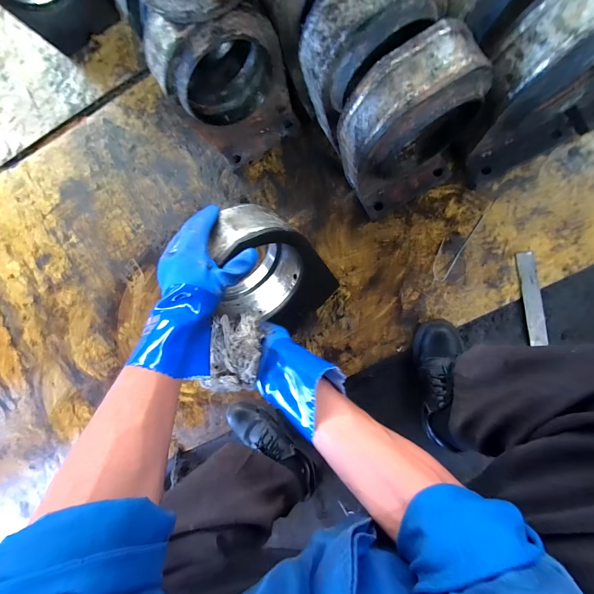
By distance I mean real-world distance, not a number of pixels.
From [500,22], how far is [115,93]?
943 millimetres

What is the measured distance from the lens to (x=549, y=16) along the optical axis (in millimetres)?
375

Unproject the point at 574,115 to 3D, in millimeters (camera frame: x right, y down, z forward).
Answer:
(588, -383, 614)

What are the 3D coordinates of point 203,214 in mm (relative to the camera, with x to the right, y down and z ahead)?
(-136, -119, 421)

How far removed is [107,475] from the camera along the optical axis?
0.24 meters

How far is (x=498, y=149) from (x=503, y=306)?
0.35m

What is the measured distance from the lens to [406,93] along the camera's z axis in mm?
389

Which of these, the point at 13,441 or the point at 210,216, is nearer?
the point at 210,216

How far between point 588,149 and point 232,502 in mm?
1016

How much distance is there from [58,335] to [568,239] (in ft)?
4.47

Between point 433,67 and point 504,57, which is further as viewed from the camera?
point 504,57

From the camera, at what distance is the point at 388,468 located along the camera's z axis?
317 millimetres

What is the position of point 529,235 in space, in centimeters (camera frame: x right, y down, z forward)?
(53.1, -14.1, 66.2)

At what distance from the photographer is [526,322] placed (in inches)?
26.47

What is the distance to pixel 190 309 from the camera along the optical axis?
363 millimetres

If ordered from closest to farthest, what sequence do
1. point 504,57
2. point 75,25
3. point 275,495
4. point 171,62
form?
point 504,57, point 171,62, point 275,495, point 75,25

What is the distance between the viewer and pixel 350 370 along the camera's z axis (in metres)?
0.72

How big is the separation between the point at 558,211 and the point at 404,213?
0.33m

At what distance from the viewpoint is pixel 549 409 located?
32.0 centimetres

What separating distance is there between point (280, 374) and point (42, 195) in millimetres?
986

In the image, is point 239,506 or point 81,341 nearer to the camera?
point 239,506

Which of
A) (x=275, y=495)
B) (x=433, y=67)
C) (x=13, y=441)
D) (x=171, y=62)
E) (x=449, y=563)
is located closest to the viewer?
(x=449, y=563)

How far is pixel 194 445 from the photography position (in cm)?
79.2
